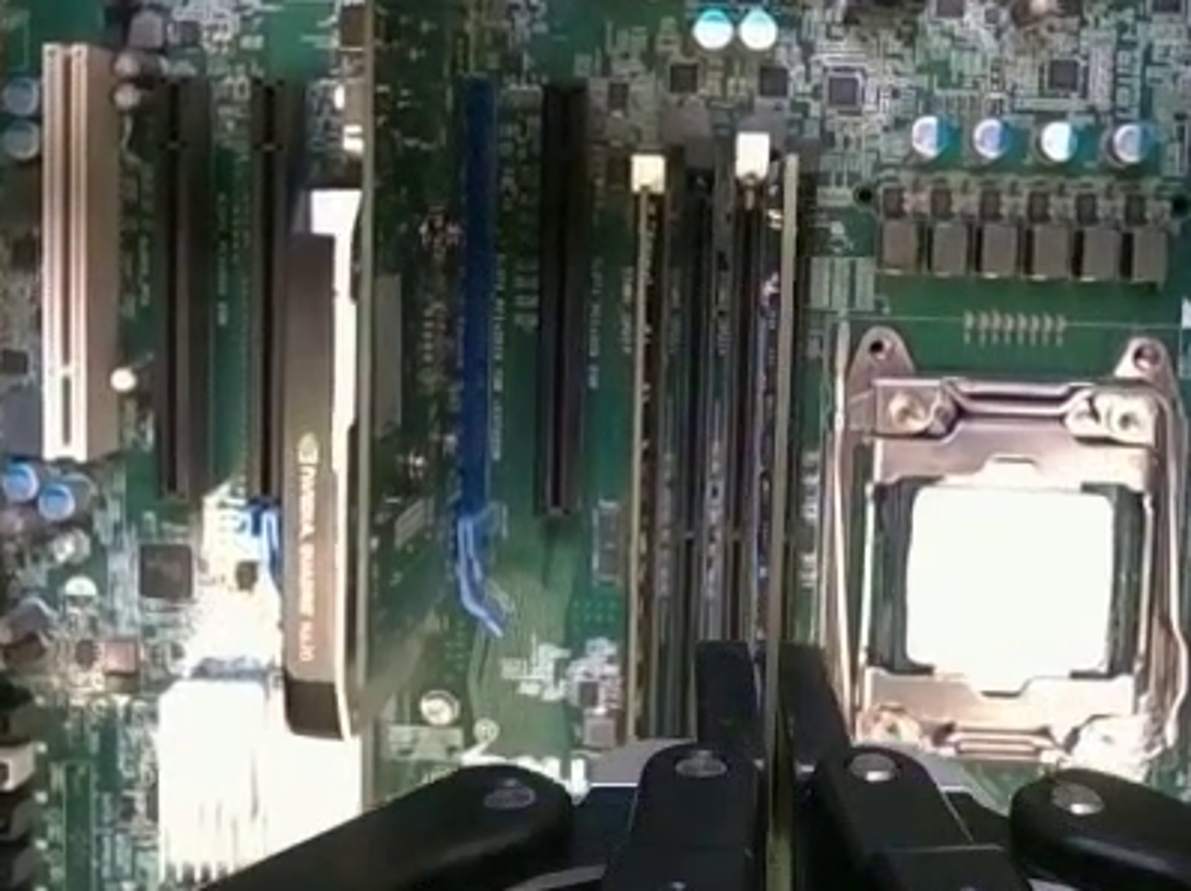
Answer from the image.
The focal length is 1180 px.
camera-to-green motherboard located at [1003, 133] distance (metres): 0.240
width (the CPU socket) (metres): 0.076
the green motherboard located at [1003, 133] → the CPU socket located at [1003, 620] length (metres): 0.102
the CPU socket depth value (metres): 0.248
